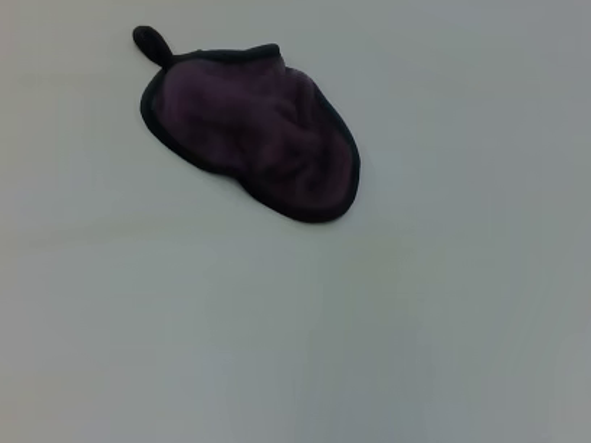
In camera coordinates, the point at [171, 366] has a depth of 51 cm.
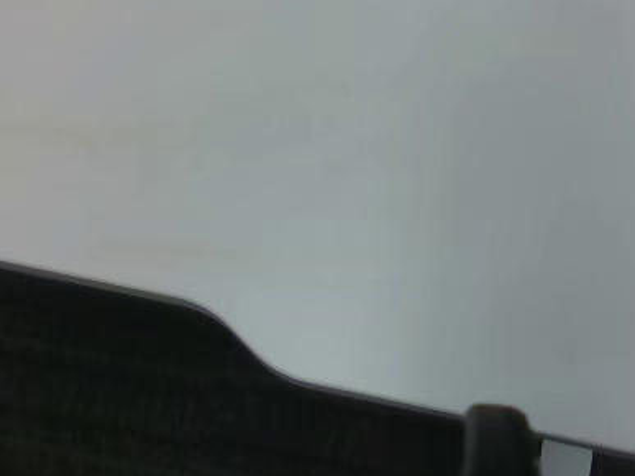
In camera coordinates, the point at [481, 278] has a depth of 47 cm.
